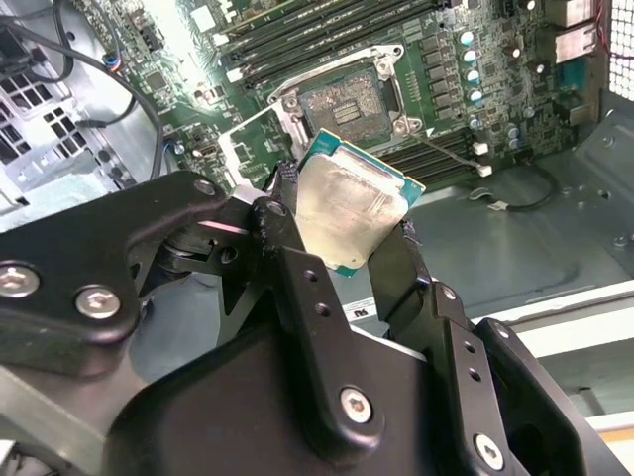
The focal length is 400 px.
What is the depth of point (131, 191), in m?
0.088
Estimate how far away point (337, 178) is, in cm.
13.9
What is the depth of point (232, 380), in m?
0.063
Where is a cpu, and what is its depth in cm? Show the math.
Position in the image: (349, 202)
Edge pixels: (296, 179), (387, 232)
Span in the image = √((387 − 296)² + (232 − 179)²) = 105 px
True span ≈ 4.1 cm
Distance from the camera = focal length × true span / span in the image = 400 × 4.1 / 105 = 15.6 cm
